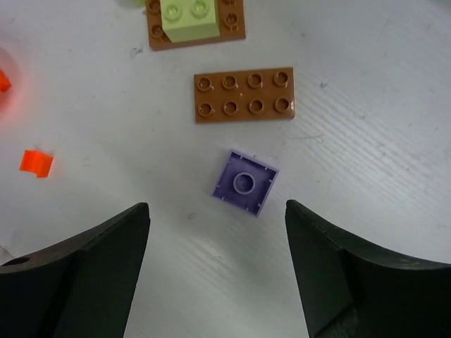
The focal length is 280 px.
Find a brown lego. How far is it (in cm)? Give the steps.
Pixel: (258, 94)
Edge pixels: (195, 97), (293, 93)
Apparent span = sqrt((293 - 195)**2 + (97 - 93)**2) = 98 px
True span ~ 6.2 cm
Depth = focal length * true span / apparent span = 280 * 6.2 / 98 = 17.7 cm
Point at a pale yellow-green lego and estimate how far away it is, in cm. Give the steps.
Pixel: (190, 20)
Edge pixels: (162, 21), (218, 21)
Apparent span = 218 - 162 = 56 px
True span ~ 3.3 cm
Depth = focal length * true span / apparent span = 280 * 3.3 / 56 = 16.5 cm
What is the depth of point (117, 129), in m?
0.197
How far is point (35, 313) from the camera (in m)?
0.062
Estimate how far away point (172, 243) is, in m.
0.197
